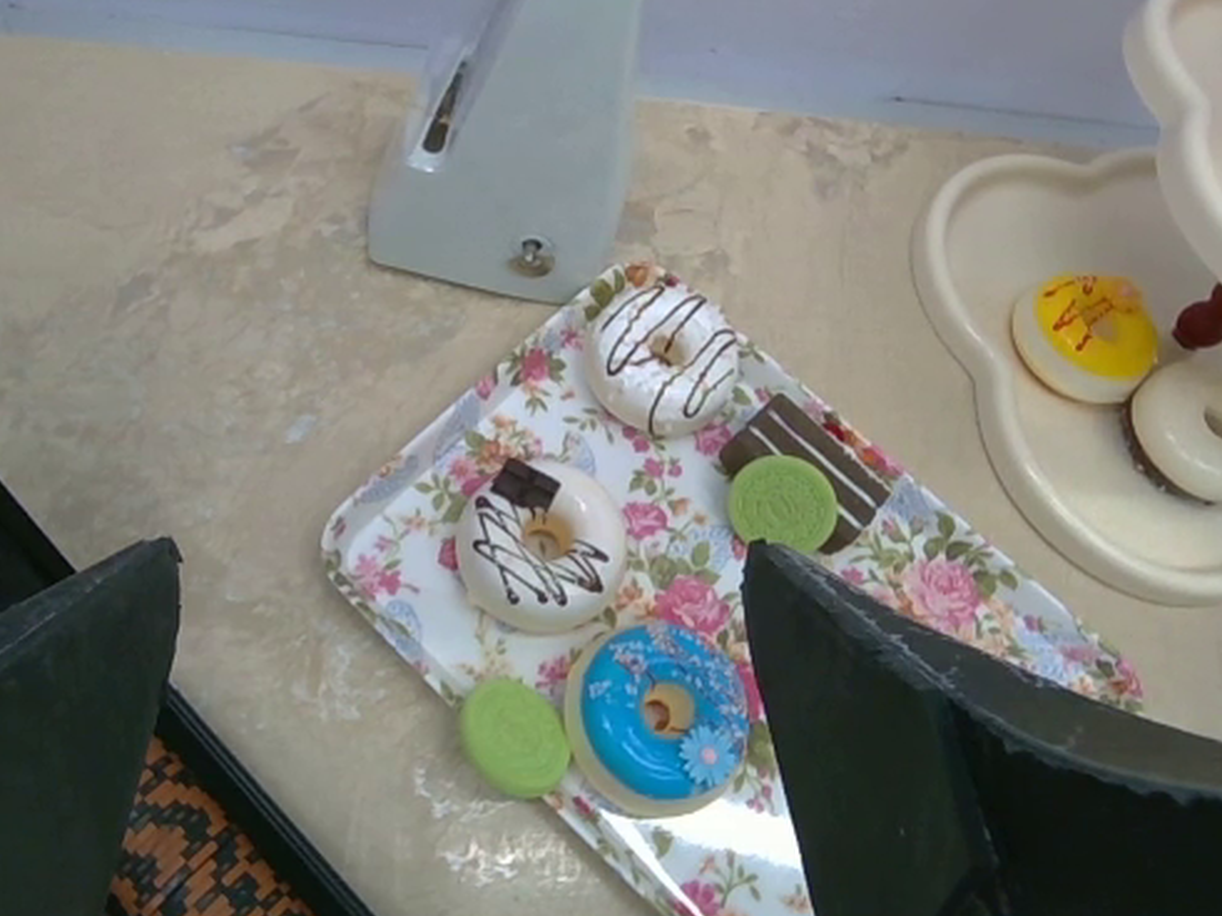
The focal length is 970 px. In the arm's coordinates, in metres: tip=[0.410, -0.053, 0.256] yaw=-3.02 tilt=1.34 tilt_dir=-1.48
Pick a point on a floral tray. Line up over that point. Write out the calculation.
Floral tray: at (720, 867)
Where the gripper would land: (386, 774)
Gap right in the picture ≈ 0.125 m
Gap up in the picture ≈ -0.030 m
Picture right, in the arm's axes = (cos(yaw), sin(yaw)) = (cos(-3.02), sin(-3.02)) = (-0.993, -0.121)
Picture up, in the arm's axes = (-sin(yaw), cos(yaw)) = (0.121, -0.993)
Move = gap right × picture right + gap up × picture up = 0.125 × (-0.993, -0.121) + (-0.030) × (0.121, -0.993) = (-0.128, 0.015) m
Target = tip + move = (0.410, -0.053) + (-0.128, 0.015) = (0.282, -0.038) m
Distance to move = √((-0.128)² + 0.015²) = 0.129 m
Lined up before the move (within 0.02 m)? 0.129 ≥ 0.02, so no
